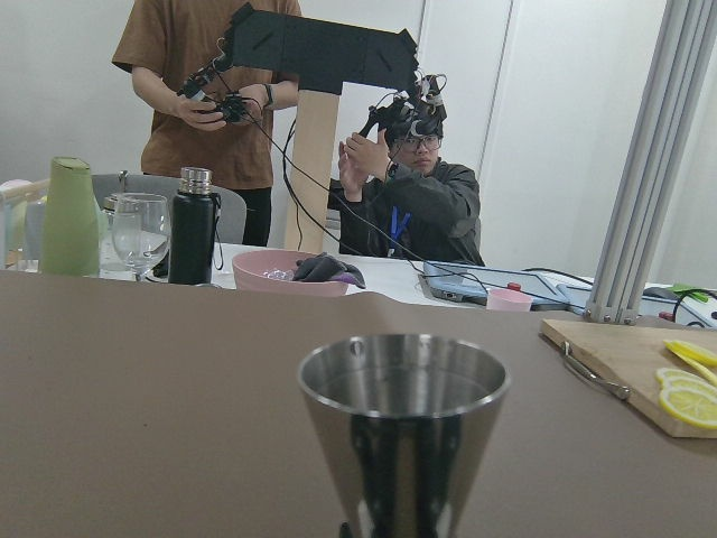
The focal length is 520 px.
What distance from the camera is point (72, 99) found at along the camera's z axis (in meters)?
2.26

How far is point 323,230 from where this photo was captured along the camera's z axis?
1265mm

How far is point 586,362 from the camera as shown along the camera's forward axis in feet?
1.87

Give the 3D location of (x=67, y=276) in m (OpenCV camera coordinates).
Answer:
(-0.354, 0.005, 0.632)

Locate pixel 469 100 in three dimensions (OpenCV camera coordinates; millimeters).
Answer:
(553, -858, 2602)

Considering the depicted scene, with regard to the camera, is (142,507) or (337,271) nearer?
(142,507)

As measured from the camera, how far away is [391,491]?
0.11 metres

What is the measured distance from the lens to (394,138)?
1.34 metres

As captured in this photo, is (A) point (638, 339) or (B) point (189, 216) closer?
(A) point (638, 339)

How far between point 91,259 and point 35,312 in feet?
0.64

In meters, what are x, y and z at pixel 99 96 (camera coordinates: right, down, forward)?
(-1.139, -0.768, 2.278)

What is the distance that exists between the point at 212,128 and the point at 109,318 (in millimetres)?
981

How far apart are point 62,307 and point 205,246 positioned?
13.02 inches

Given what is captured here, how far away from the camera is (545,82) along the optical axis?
261.8 cm

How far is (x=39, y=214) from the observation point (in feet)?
2.41

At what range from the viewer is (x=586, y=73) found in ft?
8.63

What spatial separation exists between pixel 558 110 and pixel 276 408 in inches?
105.34

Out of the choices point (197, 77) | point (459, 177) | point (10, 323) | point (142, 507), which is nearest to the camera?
point (142, 507)

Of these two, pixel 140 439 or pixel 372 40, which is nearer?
pixel 140 439

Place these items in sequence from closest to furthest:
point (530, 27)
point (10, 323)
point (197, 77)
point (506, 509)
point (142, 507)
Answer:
point (142, 507)
point (506, 509)
point (10, 323)
point (197, 77)
point (530, 27)

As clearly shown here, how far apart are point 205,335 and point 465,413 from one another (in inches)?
17.93

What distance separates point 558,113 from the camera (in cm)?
267.2

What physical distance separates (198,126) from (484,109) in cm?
168.1
